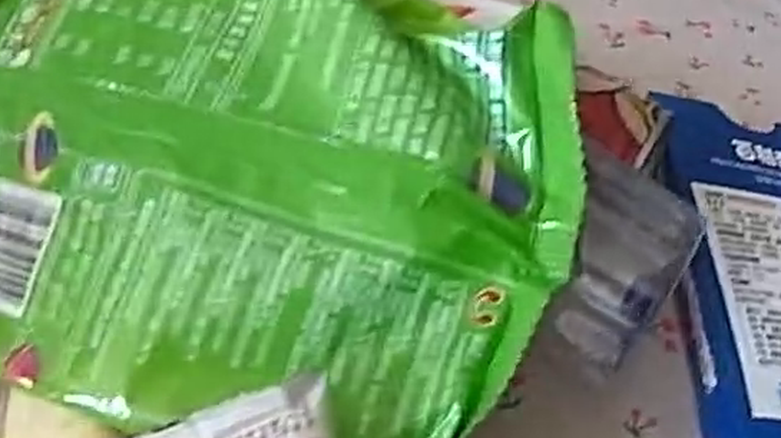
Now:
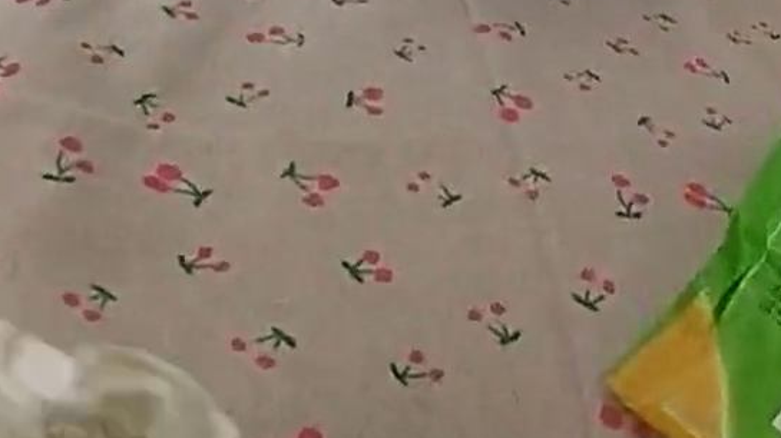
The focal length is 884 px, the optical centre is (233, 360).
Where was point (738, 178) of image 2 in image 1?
hidden
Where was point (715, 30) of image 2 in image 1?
out of view
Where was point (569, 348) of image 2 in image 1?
out of view
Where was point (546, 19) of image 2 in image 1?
out of view
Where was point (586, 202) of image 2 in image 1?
out of view
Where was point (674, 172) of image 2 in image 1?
out of view
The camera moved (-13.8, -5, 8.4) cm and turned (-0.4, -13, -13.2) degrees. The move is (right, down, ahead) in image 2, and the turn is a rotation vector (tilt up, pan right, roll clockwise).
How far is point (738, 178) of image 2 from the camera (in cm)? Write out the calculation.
Match in image 1: hidden, so can't triangulate
Depth by eye ≈ 23.6 cm
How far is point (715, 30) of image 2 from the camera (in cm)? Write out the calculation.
Match in image 1: out of view, so can't triangulate
Depth by eye ≈ 28.3 cm
